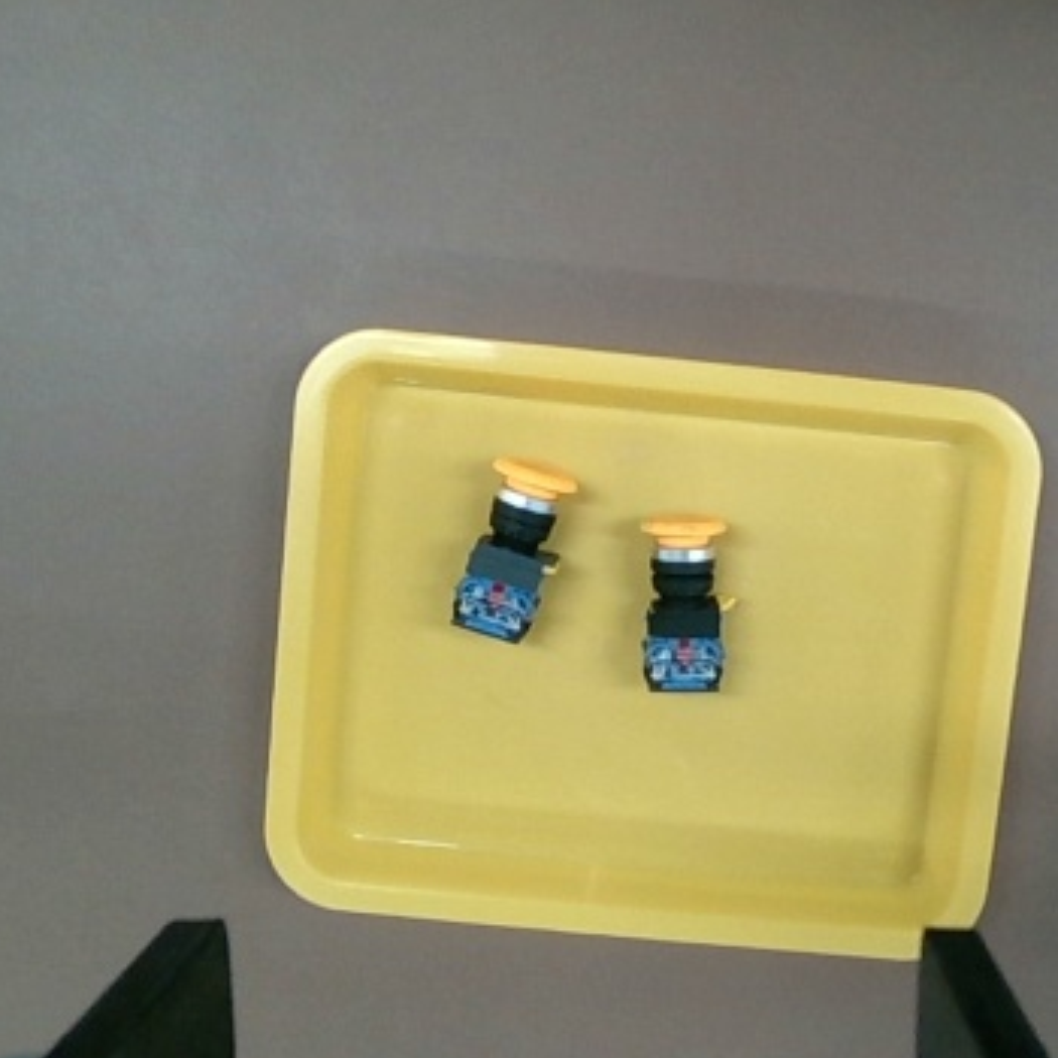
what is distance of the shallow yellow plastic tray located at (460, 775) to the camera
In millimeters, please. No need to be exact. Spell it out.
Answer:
five hundred fifty-nine millimetres
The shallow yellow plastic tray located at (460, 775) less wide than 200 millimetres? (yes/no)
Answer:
no
